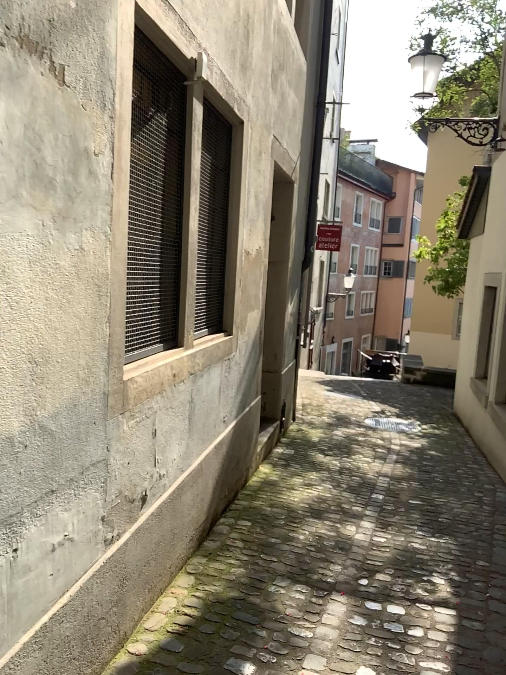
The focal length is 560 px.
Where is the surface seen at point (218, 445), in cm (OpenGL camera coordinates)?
(-21, -66, -339)

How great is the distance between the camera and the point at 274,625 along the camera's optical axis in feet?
7.82

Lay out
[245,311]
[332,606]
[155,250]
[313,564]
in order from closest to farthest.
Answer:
1. [155,250]
2. [332,606]
3. [313,564]
4. [245,311]

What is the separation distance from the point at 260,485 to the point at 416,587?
1629mm

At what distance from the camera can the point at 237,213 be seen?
3488 mm

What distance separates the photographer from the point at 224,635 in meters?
2.27

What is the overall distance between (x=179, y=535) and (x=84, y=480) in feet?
3.77

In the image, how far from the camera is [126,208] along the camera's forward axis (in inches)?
77.8

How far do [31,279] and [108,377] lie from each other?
557 millimetres

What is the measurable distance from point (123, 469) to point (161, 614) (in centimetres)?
74

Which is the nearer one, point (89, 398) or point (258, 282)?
point (89, 398)

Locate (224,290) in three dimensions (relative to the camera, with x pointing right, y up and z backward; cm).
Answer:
(-18, 28, -345)

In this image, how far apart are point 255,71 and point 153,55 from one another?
1584 mm

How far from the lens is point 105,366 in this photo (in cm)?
188

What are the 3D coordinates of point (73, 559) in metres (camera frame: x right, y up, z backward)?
(-0.56, -0.70, -1.76)

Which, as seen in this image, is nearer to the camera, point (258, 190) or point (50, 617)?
point (50, 617)

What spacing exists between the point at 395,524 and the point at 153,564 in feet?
5.96

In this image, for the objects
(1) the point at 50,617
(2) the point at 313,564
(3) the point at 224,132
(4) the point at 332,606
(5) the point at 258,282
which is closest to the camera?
(1) the point at 50,617

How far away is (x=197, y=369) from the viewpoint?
9.46 ft

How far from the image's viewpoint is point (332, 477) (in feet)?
15.1

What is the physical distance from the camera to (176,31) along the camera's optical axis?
7.35ft

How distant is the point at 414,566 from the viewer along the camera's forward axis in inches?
119

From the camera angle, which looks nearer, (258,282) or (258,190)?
(258,190)
